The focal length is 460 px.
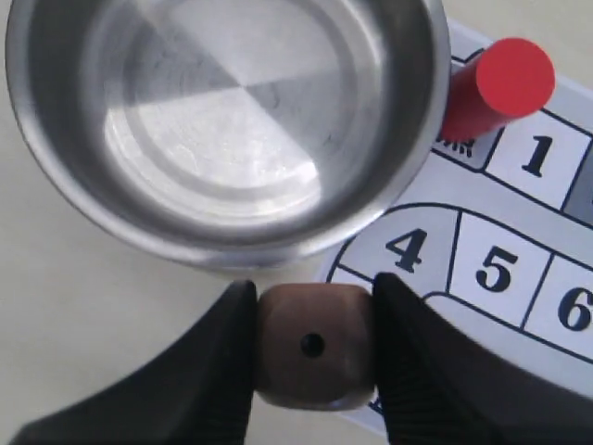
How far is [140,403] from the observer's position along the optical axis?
65 millimetres

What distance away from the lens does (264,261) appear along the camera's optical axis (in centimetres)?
18.5

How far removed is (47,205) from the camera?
0.220 metres

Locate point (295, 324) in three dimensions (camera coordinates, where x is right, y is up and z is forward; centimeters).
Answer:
(0.0, -2.4, 9.0)

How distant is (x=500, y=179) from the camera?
242 millimetres

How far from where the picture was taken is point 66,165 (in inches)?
7.32

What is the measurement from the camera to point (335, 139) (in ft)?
0.759

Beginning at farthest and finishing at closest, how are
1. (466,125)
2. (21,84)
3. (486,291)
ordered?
(486,291) → (466,125) → (21,84)

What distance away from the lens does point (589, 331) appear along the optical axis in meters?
0.240

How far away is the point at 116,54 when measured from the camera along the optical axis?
0.733ft

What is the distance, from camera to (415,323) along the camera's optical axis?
0.295ft

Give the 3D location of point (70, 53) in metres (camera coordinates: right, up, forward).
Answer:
(-0.103, 0.069, 0.211)

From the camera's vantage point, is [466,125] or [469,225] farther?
[469,225]

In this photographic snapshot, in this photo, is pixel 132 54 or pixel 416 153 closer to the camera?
pixel 416 153

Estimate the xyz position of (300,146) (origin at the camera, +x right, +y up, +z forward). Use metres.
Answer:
(0.003, 0.029, 0.230)

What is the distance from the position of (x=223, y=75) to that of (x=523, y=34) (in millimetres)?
162

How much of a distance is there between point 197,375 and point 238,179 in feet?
0.524

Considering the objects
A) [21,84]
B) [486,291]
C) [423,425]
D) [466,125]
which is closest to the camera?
[423,425]

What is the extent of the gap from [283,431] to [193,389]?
2.2 centimetres

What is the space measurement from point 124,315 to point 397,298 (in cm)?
15.9

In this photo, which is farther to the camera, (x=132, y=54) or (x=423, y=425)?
(x=132, y=54)

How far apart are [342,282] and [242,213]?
6.1 centimetres

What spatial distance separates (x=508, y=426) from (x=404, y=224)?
18.7 cm
